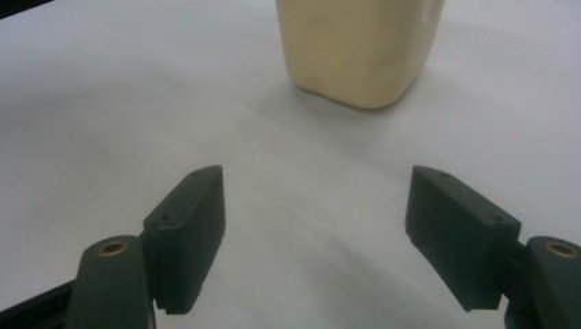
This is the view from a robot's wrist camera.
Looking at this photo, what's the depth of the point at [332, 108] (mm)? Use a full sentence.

Relative to the camera, the point at [332, 108] sits at a depth of 202mm.

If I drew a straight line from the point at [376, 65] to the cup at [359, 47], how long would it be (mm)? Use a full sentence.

The 3D distance between the point at [376, 65] and the cup at [359, 47] comes to 13mm.

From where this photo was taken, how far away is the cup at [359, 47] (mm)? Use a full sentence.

The depth of the cup at [359, 47] is 157mm.

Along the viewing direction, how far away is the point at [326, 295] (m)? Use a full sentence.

Relative to the camera, the point at [326, 295] sits at a depth of 0.125m.

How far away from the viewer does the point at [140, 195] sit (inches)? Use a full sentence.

The z-distance from the camera to the point at [140, 195] is 6.7in.

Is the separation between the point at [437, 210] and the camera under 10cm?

yes

